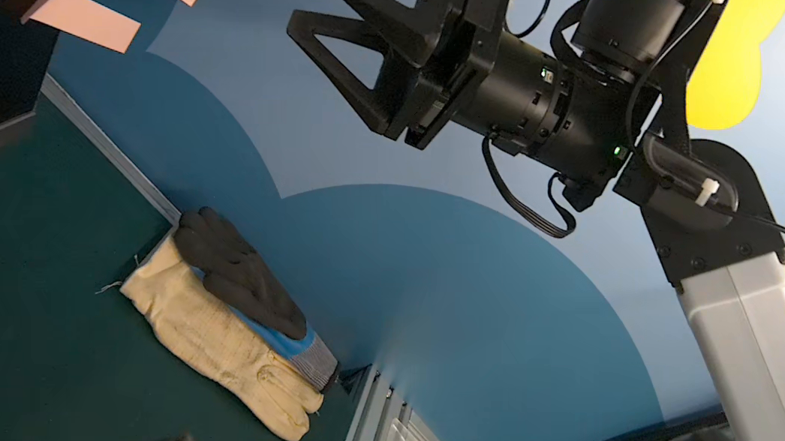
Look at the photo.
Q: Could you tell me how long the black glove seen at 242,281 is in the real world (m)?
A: ~0.170 meters.
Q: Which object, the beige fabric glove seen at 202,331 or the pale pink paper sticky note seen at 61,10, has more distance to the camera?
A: The beige fabric glove.
